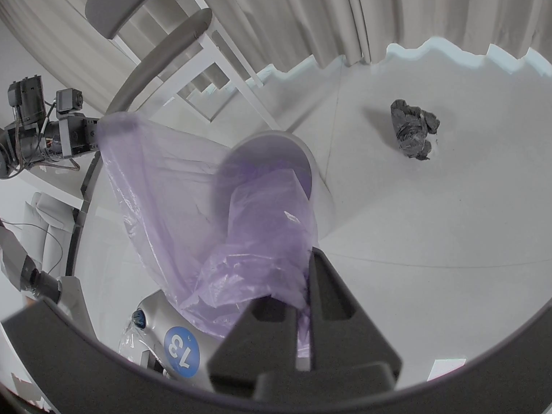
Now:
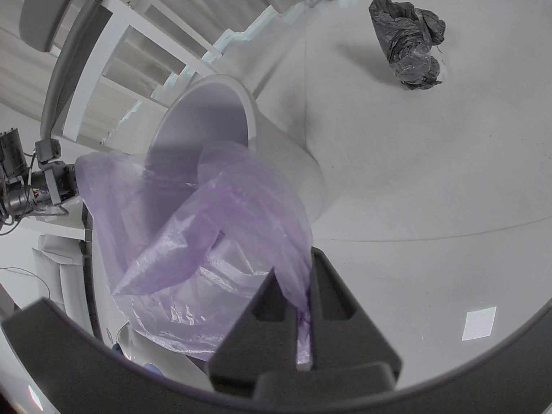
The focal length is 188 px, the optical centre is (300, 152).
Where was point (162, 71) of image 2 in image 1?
[205, 81]
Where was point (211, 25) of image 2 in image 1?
[259, 57]
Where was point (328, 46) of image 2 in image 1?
[355, 106]
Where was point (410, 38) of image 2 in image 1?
[413, 128]
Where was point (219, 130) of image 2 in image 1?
[270, 161]
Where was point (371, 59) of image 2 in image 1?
[385, 126]
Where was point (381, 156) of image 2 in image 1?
[378, 201]
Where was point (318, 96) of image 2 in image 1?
[340, 146]
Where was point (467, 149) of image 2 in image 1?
[439, 206]
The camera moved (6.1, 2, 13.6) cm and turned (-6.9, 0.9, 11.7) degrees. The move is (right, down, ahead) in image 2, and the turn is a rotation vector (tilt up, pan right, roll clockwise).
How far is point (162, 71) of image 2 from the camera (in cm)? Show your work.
Same point in image 1: (205, 81)
Lens distortion: too large to triangulate
Depth ≈ 85.2 cm
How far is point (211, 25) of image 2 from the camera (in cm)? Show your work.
Same point in image 1: (259, 57)
Lens distortion: too large to triangulate
Depth ≈ 66.5 cm
